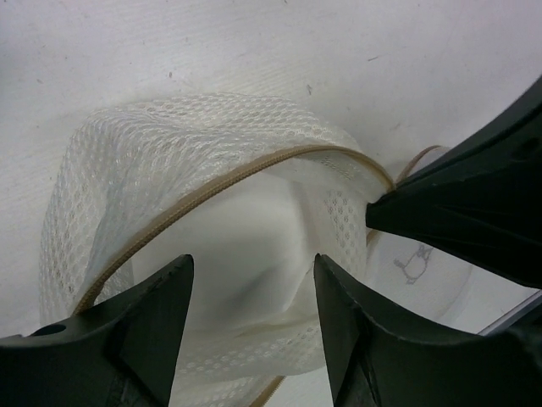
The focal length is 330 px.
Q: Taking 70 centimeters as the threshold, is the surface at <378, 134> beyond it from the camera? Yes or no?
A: No.
